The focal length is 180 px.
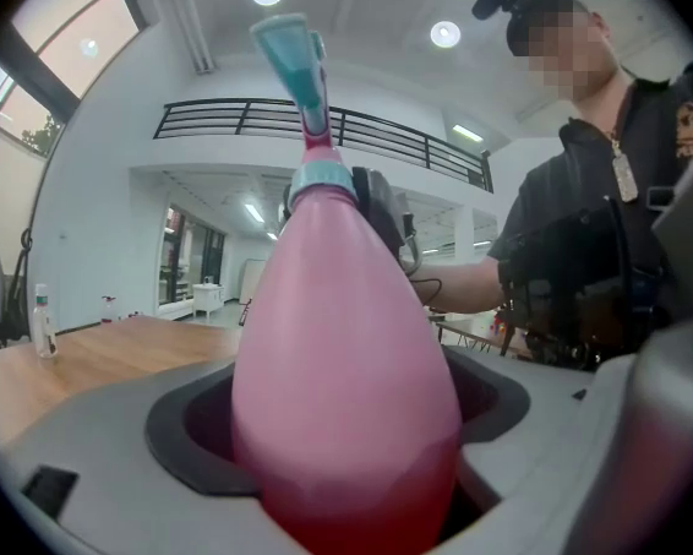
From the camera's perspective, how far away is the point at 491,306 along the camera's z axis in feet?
0.962

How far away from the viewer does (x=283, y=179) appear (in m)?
2.352

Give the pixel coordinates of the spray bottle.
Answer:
[340,355]

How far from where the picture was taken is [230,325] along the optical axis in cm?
325.5

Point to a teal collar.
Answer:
(323, 181)

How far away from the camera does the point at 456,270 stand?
0.986 feet
